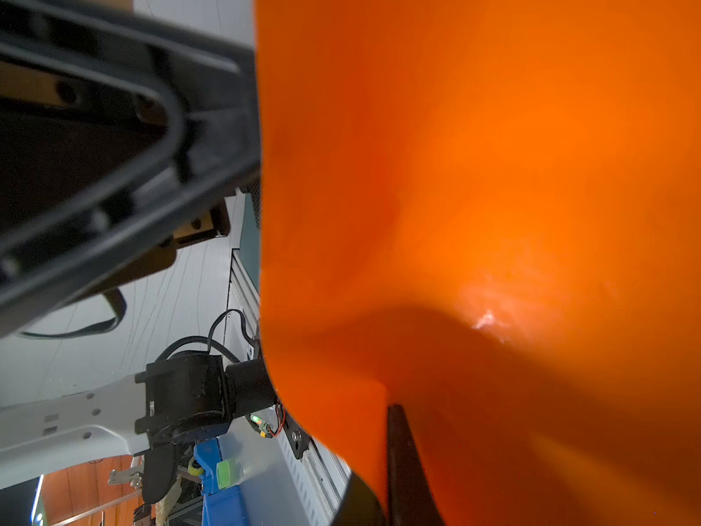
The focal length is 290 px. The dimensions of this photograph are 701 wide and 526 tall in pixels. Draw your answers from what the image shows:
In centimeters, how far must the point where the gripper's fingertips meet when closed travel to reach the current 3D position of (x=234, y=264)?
58.6

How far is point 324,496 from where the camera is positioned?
66mm

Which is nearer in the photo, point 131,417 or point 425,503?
point 425,503

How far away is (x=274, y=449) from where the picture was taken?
1.438ft

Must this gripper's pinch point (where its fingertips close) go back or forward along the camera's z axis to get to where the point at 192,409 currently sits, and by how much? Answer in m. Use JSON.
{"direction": "forward", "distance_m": 0.235}

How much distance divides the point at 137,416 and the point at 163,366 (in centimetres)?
4.8

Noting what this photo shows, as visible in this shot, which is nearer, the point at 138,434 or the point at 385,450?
the point at 385,450

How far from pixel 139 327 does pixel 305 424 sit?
2.215 ft

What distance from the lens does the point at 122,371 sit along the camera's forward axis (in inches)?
25.68

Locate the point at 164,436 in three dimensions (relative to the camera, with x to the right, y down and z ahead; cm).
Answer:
(-18.7, 16.4, 32.1)

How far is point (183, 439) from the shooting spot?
337 mm

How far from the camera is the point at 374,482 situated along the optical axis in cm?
6.7

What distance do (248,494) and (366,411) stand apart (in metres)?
0.598

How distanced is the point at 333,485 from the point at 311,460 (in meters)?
0.325

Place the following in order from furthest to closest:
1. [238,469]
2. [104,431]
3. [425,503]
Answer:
[238,469] → [104,431] → [425,503]

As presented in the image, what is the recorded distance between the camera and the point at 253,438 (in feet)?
1.696

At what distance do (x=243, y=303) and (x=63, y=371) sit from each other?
35.0 centimetres

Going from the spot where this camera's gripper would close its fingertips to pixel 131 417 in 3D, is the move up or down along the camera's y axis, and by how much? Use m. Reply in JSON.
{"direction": "down", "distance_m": 0.091}

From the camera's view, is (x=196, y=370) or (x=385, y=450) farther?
(x=196, y=370)

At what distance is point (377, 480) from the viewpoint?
2.66 inches

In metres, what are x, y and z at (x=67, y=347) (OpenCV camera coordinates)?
(-0.502, 0.141, 0.579)

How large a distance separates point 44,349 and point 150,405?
0.407 metres

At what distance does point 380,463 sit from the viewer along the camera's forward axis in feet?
0.236

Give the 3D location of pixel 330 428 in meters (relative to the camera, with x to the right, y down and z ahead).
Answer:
(-0.005, 0.041, 0.080)

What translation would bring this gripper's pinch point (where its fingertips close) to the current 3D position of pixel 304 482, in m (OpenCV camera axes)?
(-0.062, 0.192, 0.263)

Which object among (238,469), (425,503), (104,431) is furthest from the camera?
(238,469)

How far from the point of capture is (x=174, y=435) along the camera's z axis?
32.6cm
